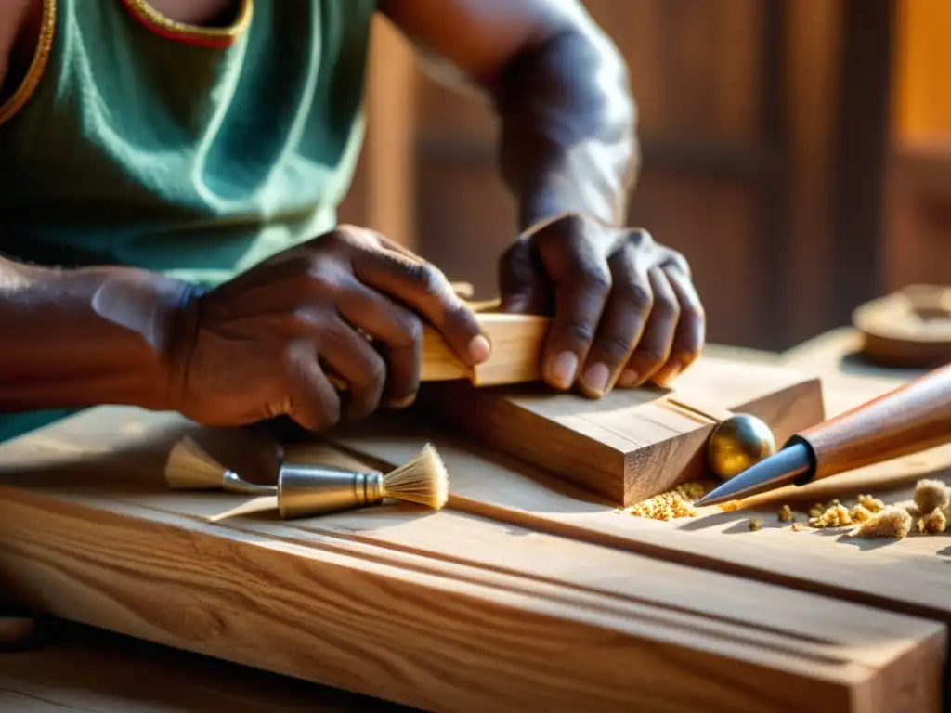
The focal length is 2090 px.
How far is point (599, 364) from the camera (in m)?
1.023
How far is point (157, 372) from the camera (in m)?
0.980
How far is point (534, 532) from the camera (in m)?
0.910
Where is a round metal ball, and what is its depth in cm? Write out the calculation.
Location: (739, 445)
Opposite edges: (709, 464), (767, 426)
Size in pixels = √((767 - 709)² + (464 - 426)²) = 69 px
Actual size ≈ 3.3 cm
Distance from the camera = focal length × actual size / size in pixels = 2090 × 3.3 / 69 = 100.0 cm
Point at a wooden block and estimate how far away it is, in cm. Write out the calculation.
Location: (627, 423)
Opposite edges: (444, 423), (824, 411)
Size in pixels = √((824 - 444)² + (423 - 411)²) = 380 px
Actual size ≈ 18.2 cm
Distance from the camera = focal length × actual size / size in pixels = 2090 × 18.2 / 380 = 100.1 cm
